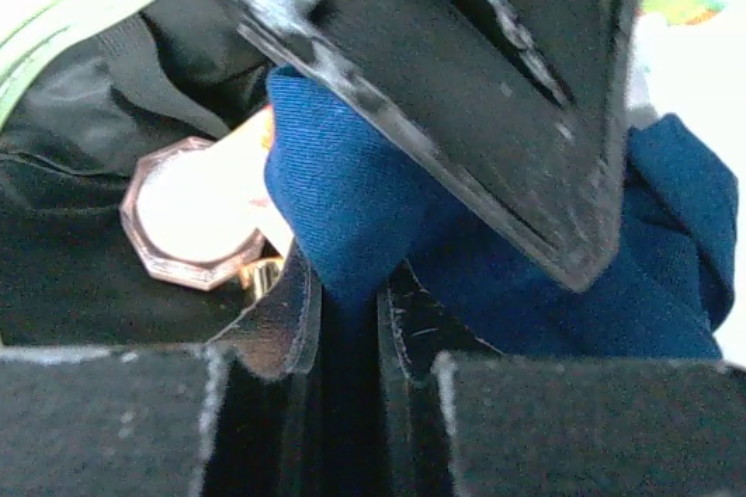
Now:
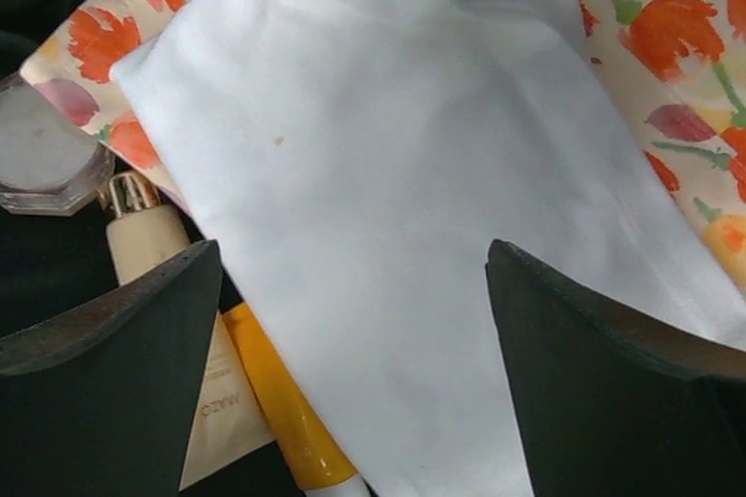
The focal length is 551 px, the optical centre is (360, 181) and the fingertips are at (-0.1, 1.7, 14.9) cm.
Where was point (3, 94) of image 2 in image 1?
[172, 159]
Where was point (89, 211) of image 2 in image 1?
[227, 288]
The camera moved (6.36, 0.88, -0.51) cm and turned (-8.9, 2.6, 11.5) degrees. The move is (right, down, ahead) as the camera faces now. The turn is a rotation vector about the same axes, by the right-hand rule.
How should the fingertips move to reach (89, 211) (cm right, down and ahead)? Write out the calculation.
In image 1: (227, 288)
Lens distortion: small
Without the rotation = (227, 288) rotated by (8.9, -2.6, -11.5) degrees = (219, 229)
Parallax in x = 219 − 89 = 130 px
Pixels from centre = 219 − 360 = -141 px
Depth = (focal length × move right − pixels from centre × move ahead) ÷ parallax = (551 × 6.36 − (-141) × (-0.51)) ÷ 130 = (3504.36 − 71.91) ÷ 130 = 3432.45 ÷ 130 = 26.4 cm
Right of the camera ≈ -13.2 cm
Down from the camera ≈ 1.5 cm
From the fingertips = (right, down, depth) − fingertips = (-13.2, 1.5, 26.4) − (-0.1, 1.7, 14.9) = (-13.1, -0.2, 11.5) cm
Would closing now pinch that exact spot? no
